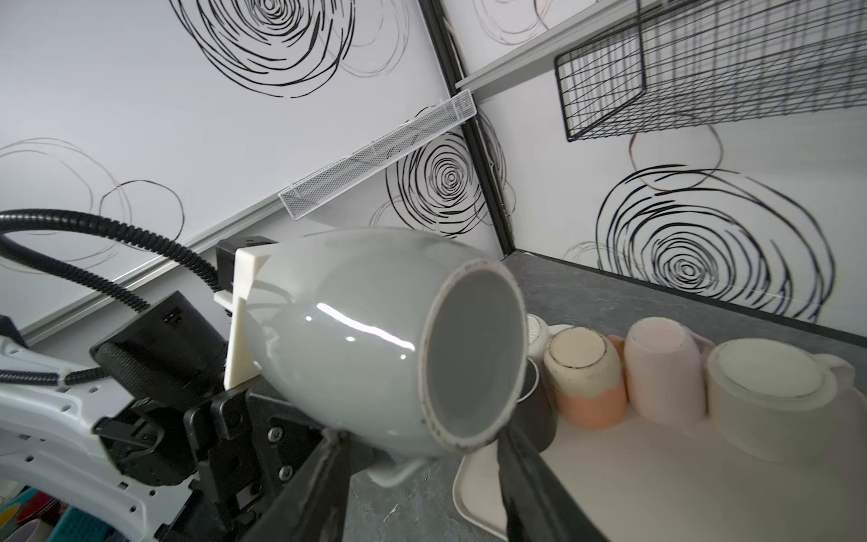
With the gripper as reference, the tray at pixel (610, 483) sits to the right.
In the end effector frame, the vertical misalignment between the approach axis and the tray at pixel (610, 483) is 26.6 centimetres down.
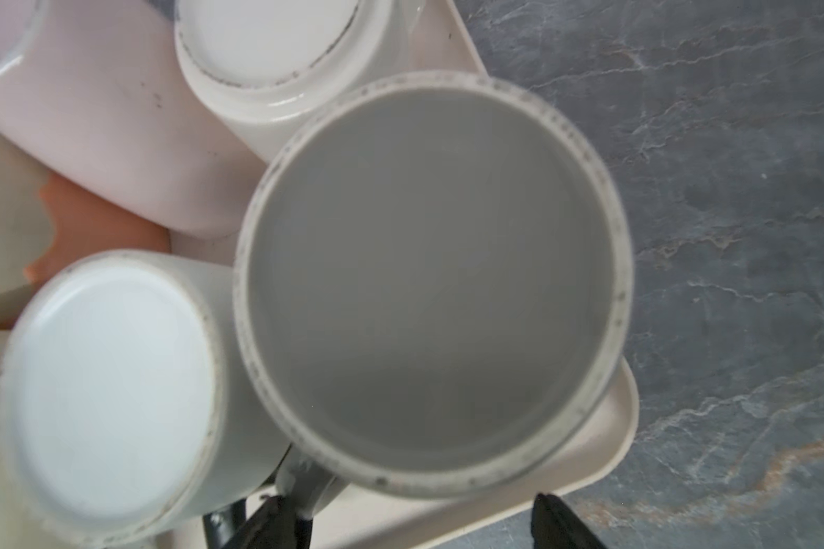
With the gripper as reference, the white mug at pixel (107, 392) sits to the left.
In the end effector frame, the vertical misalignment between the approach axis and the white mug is 3.2 centimetres up.
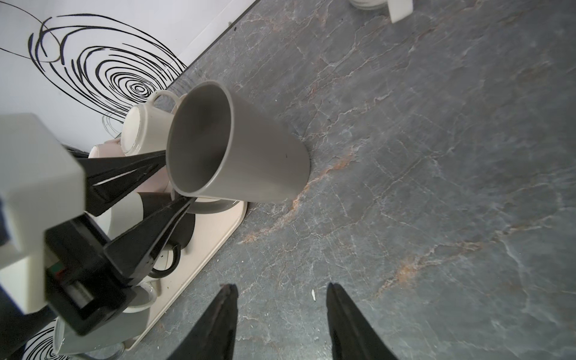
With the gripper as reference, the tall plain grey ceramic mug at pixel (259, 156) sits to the left.
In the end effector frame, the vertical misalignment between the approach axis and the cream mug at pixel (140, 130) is 1.6 centimetres up.
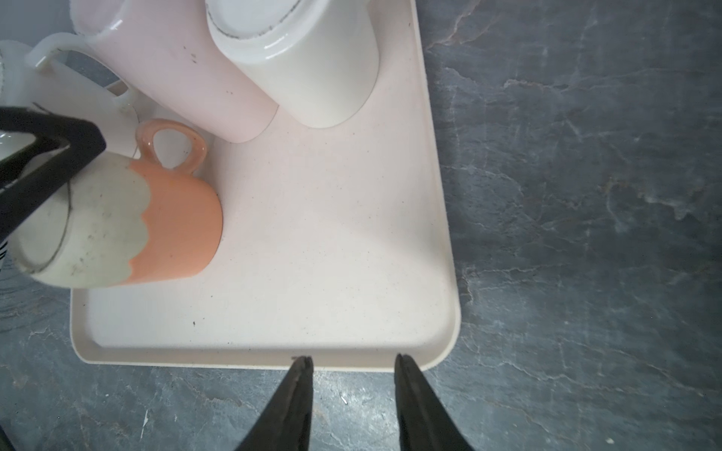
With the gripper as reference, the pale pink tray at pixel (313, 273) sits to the left.
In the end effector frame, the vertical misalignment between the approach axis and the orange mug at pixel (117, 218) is 2.0 centimetres up.
